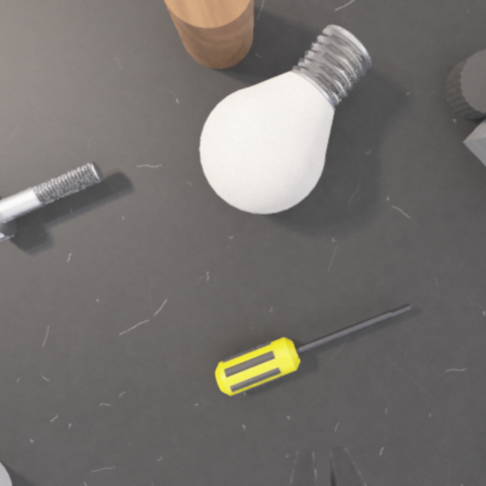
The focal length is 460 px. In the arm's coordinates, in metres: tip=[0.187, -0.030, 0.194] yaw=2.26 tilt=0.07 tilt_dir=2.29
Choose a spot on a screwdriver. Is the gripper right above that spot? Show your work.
Screwdriver: pixel (279, 357)
Going straight down, the gripper lands at: (286, 332)
Offset right in the image ≈ -0.004 m
Offset up in the image ≈ -0.007 m
Image right, in the arm's axes = (cos(yaw), sin(yaw)) = (cos(2.26), sin(2.26)) = (-0.636, 0.772)
Image up, in the arm's axes = (-sin(yaw), cos(yaw)) = (-0.772, -0.636)
Move = offset right * image right + offset up * image up = -0.004 * (-0.636, 0.772) + (-0.007) * (-0.772, -0.636) = (0.008, 0.001) m
Target = tip + move = (0.187, -0.030) + (0.008, 0.001) = (0.195, -0.029) m
Length of the move = sqrt(0.008^2 + 0.001^2) = 0.008 m
Lined up (within 0.02 m)? 0.008 < 0.02, so yes
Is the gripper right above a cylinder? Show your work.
Cylinder: pixel (214, 29)
Going straight down, the gripper lands at: (286, 332)
Offset right in the image ≈ -0.025 m
Offset up in the image ≈ 0.131 m
Image right, in the arm's axes = (cos(yaw), sin(yaw)) = (cos(2.26), sin(2.26)) = (-0.636, 0.772)
Image up, in the arm's axes = (-sin(yaw), cos(yaw)) = (-0.772, -0.636)
Move = offset right * image right + offset up * image up = -0.025 * (-0.636, 0.772) + 0.131 * (-0.772, -0.636) = (-0.085, -0.103) m
Target = tip + move = (0.187, -0.030) + (-0.085, -0.103) = (0.102, -0.133) m
Length of the move = sqrt((-0.085)^2 + (-0.103)^2) = 0.134 m
Lined up (within 0.02 m)? 0.134 >= 0.02, so no
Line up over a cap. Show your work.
Cap: pixel (483, 84)
Going straight down, the gripper lands at: (286, 332)
Offset right in the image ≈ 0.094 m
Offset up in the image ≈ 0.118 m
Image right, in the arm's axes = (cos(yaw), sin(yaw)) = (cos(2.26), sin(2.26)) = (-0.636, 0.772)
Image up, in the arm's axes = (-sin(yaw), cos(yaw)) = (-0.772, -0.636)
Move = offset right * image right + offset up * image up = 0.094 * (-0.636, 0.772) + 0.118 * (-0.772, -0.636) = (-0.151, -0.002) m
Target = tip + move = (0.187, -0.030) + (-0.151, -0.002) = (0.036, -0.032) m
Length of the move = sqrt((-0.151)^2 + (-0.002)^2) = 0.151 m
Already lined up (within 0.02 m)? 0.151 >= 0.02, so no
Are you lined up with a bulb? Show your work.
Bulb: pixel (280, 128)
Going straight down, the gripper lands at: (286, 332)
Offset right in the image ≈ -0.002 m
Offset up in the image ≈ 0.096 m
Image right, in the arm's axes = (cos(yaw), sin(yaw)) = (cos(2.26), sin(2.26)) = (-0.636, 0.772)
Image up, in the arm's axes = (-sin(yaw), cos(yaw)) = (-0.772, -0.636)
Move = offset right * image right + offset up * image up = -0.002 * (-0.636, 0.772) + 0.096 * (-0.772, -0.636) = (-0.073, -0.063) m
Target = tip + move = (0.187, -0.030) + (-0.073, -0.063) = (0.114, -0.093) m
Length of the move = sqrt((-0.073)^2 + (-0.063)^2) = 0.096 m
Lined up (within 0.02 m)? 0.096 >= 0.02, so no
